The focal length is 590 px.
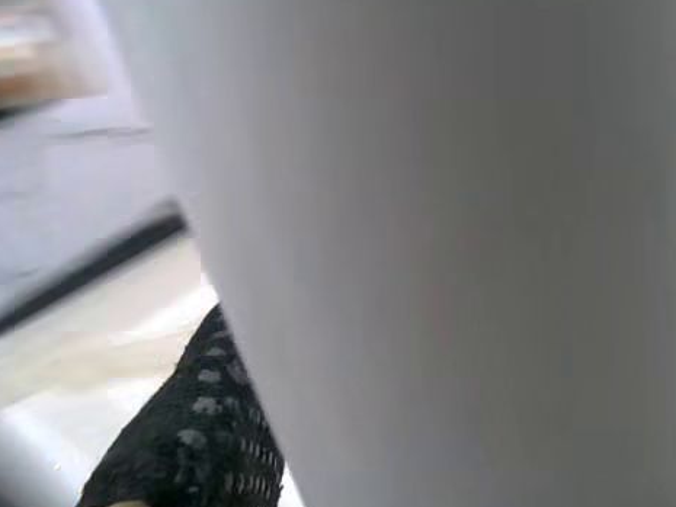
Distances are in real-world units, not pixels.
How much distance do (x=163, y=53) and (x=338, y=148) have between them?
0.020m

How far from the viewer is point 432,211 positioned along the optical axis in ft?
0.166

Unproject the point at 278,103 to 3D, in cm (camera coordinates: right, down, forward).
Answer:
(-0.5, -1.3, 5.2)

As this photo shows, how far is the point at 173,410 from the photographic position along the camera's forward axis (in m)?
0.066

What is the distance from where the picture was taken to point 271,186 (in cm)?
5.6

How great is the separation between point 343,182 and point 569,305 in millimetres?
24

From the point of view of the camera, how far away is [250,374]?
6.4cm

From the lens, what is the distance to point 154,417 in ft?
0.216

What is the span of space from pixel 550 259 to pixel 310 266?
2.2 centimetres

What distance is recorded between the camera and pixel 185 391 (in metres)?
0.068

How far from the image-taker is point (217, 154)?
0.058 metres

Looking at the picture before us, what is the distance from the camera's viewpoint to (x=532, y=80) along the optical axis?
0.046 metres

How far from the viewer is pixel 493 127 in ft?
0.156

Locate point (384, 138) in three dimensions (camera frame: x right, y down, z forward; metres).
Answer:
(0.004, -0.010, 0.049)

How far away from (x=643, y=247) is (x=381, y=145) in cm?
2.6

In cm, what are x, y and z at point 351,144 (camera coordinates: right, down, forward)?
(0.1, -0.9, 5.0)
